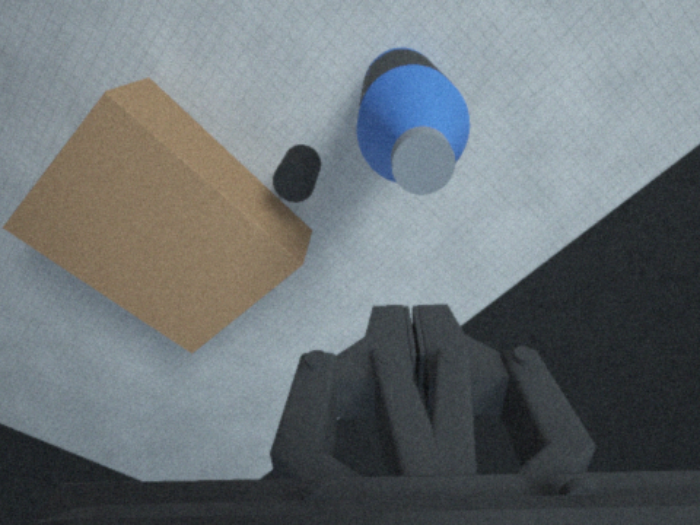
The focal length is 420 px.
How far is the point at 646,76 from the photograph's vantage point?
1.151 ft

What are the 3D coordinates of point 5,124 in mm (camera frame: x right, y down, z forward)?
(-319, -128, 408)

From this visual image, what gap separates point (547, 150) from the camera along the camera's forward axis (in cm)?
39.0

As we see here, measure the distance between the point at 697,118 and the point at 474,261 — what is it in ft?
0.80

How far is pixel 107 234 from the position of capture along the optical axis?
1.253 ft

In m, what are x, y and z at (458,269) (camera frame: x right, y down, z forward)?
(0.124, 0.008, 0.465)

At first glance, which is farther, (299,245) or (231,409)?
(231,409)

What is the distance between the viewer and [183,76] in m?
0.38

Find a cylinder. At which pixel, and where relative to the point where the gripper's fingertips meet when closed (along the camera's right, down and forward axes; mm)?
[298, 174], offset (-60, -91, 250)

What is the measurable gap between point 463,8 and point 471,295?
0.29m

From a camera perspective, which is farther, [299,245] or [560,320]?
[560,320]

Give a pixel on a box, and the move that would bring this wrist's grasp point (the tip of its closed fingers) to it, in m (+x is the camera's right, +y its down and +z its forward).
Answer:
(161, 218), offset (-0.178, -0.054, 0.261)

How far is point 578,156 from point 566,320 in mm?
1033

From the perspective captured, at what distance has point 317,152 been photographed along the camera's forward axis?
1.324 feet

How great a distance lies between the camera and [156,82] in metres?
0.38

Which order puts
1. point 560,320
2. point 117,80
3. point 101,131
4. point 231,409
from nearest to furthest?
point 101,131
point 117,80
point 231,409
point 560,320

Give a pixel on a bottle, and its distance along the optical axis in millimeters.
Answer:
(406,110), 214 millimeters

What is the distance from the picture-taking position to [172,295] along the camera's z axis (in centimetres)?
41.5

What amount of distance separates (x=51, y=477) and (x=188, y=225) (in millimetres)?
2062

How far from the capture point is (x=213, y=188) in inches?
13.92
